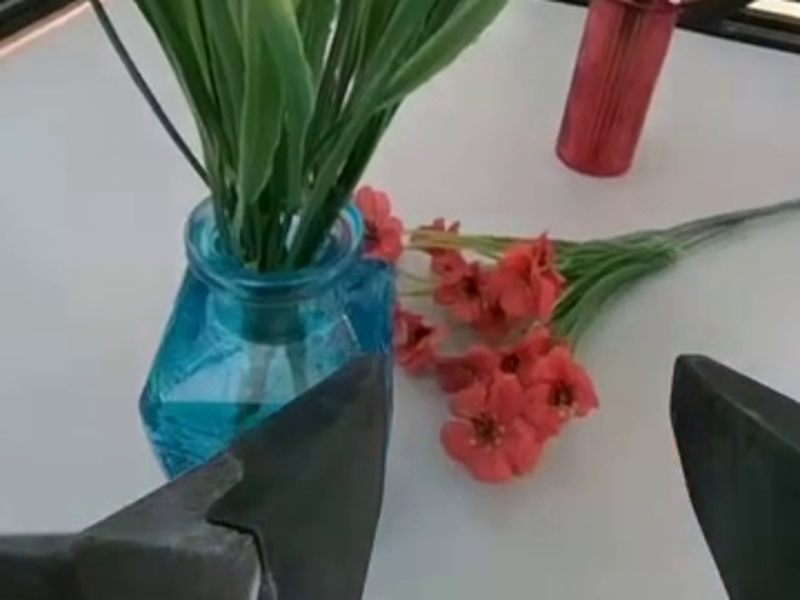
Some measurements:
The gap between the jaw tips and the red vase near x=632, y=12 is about 347 mm.
